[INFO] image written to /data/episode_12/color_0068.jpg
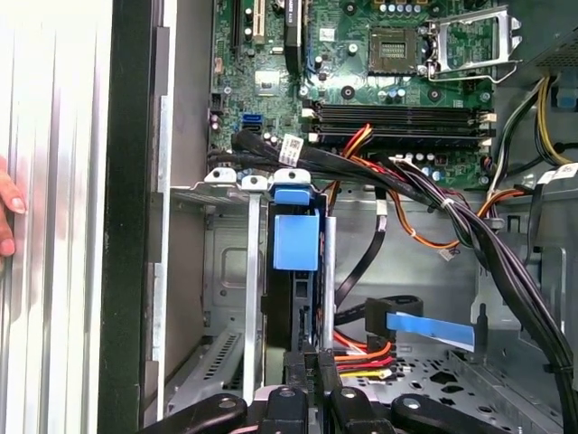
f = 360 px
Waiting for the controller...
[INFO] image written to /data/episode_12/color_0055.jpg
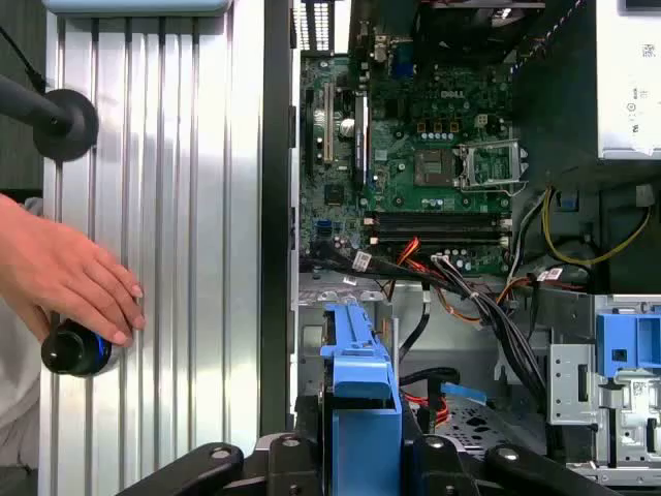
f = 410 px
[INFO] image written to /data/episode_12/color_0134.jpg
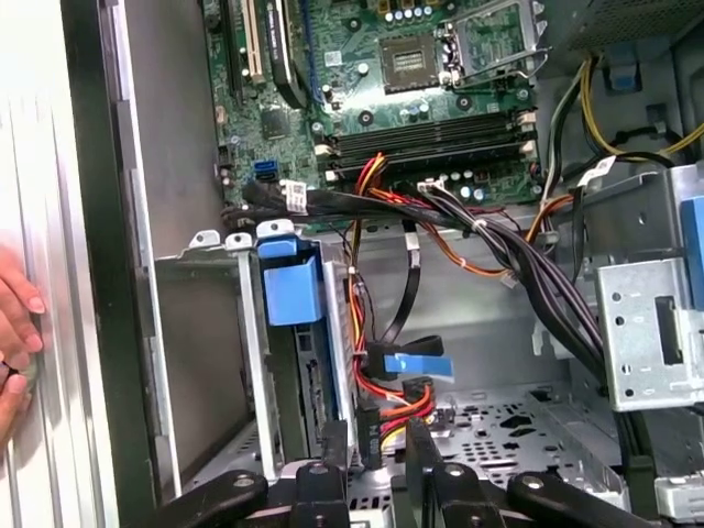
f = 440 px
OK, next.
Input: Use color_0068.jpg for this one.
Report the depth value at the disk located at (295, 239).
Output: 17.1 centimetres.
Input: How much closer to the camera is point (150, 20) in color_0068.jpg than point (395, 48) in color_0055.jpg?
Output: 27.7 centimetres.
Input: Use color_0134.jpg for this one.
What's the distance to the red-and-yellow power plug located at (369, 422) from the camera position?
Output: 16.4 centimetres.
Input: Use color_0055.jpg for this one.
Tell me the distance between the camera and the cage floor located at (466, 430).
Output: 39.7 centimetres.
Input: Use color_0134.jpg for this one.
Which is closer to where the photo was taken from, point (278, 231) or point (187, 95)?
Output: Point (278, 231).
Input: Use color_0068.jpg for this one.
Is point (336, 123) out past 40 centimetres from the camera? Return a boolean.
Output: False
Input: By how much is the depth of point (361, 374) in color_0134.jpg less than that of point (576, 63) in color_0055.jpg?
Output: 8.9 centimetres.
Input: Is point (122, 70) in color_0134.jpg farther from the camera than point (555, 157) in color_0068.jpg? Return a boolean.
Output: False
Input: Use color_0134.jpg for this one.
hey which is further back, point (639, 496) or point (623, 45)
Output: Point (623, 45).
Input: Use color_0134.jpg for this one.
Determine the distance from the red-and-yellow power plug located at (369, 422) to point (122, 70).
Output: 18.9 centimetres.
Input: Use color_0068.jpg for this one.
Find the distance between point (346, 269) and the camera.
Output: 32.6 centimetres.
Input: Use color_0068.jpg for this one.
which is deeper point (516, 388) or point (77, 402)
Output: Point (77, 402).
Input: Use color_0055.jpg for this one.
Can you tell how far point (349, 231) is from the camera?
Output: 45.5 centimetres.
